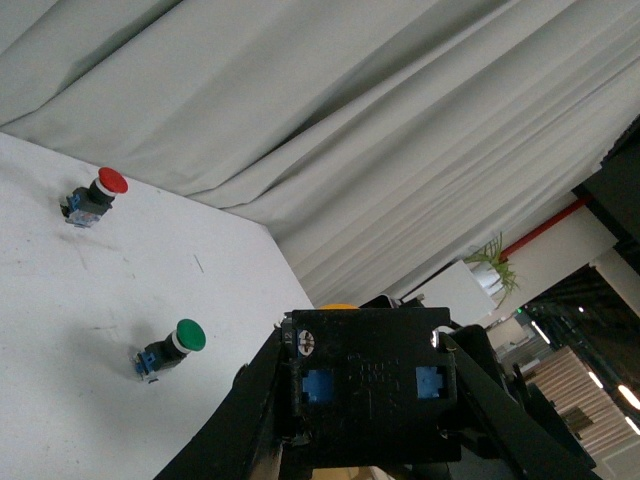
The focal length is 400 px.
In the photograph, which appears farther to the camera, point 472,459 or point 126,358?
point 126,358

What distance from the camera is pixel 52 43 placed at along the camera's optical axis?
1.280 feet

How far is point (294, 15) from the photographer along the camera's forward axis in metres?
0.514

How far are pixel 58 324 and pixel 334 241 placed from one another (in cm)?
92.6

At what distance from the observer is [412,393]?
0.263 ft

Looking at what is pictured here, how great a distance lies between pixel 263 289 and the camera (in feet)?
2.690

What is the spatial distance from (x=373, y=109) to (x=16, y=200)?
61.2 centimetres

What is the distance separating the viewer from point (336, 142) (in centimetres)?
83.5

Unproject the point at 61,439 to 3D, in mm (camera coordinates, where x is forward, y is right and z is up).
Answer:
(319, -209, -157)

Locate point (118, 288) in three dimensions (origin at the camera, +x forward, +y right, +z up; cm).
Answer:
(47.2, -24.0, -5.1)

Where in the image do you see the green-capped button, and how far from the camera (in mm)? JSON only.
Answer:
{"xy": [178, 343], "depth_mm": 415}

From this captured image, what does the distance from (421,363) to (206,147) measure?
24.85 inches

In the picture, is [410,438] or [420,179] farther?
[420,179]

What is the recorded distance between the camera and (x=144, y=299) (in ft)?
1.637

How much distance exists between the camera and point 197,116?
584 millimetres

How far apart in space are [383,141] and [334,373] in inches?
35.82

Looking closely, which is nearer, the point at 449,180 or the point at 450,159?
the point at 450,159

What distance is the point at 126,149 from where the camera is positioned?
1.855 feet
